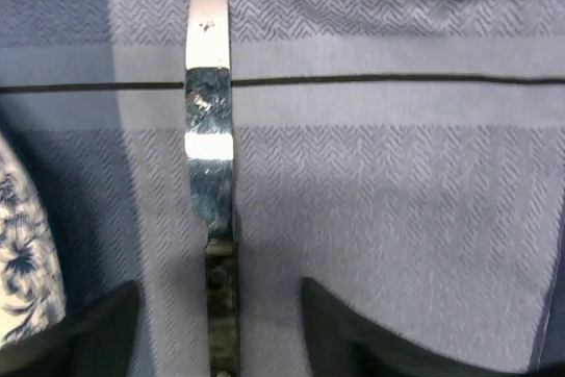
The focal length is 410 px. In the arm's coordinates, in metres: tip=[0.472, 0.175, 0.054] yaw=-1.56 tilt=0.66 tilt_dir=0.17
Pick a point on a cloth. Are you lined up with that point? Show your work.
Cloth: at (411, 195)
Where the gripper would land, going straight down: (223, 278)
Error right in the picture ≈ 0.067 m
Error up in the picture ≈ 0.032 m
Picture right, in the arm's axes = (cos(yaw), sin(yaw)) = (cos(-1.56), sin(-1.56)) = (0.011, -1.000)
Picture up, in the arm's axes = (-sin(yaw), cos(yaw)) = (1.000, 0.011)
Move = error right * picture right + error up * picture up = 0.067 * (0.011, -1.000) + 0.032 * (1.000, 0.011) = (0.033, -0.067) m
Target = tip + move = (0.472, 0.175) + (0.033, -0.067) = (0.505, 0.108) m
Length of the move = sqrt(0.033^2 + (-0.067)^2) = 0.075 m
Lined up (within 0.02 m)? 0.075 >= 0.02, so no
